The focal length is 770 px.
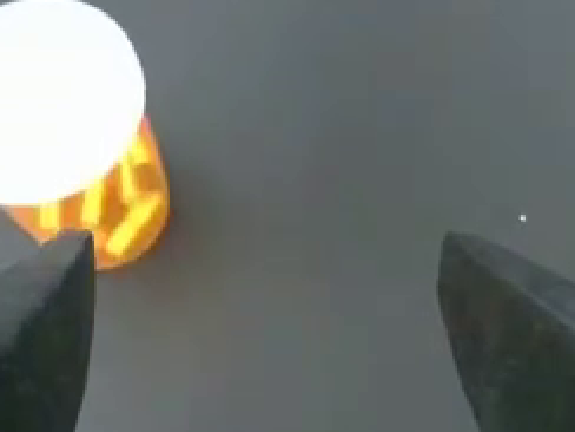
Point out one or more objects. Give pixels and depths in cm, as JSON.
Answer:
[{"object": "bottle", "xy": [43, 119], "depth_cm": 14.7}]

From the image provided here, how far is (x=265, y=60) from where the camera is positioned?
0.739 feet

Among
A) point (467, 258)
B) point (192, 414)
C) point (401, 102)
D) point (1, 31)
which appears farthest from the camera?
point (401, 102)

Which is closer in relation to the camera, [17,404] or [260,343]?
[17,404]

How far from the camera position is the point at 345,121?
21.9 centimetres

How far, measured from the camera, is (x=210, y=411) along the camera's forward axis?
193mm

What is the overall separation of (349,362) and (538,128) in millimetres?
83

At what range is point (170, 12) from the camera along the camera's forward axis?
23.1cm

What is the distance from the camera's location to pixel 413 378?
0.642 feet

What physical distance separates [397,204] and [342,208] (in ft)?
0.047

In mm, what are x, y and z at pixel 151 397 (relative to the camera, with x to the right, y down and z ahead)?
(-34, 45, 194)

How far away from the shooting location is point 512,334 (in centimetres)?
9.1

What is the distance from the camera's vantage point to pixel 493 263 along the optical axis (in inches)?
3.82

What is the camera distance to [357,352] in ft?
0.648

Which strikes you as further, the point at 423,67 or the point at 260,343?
the point at 423,67

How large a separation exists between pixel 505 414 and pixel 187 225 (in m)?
0.128

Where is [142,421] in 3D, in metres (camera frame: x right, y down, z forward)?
(-0.037, 0.051, 0.192)

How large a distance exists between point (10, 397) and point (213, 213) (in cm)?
14.0
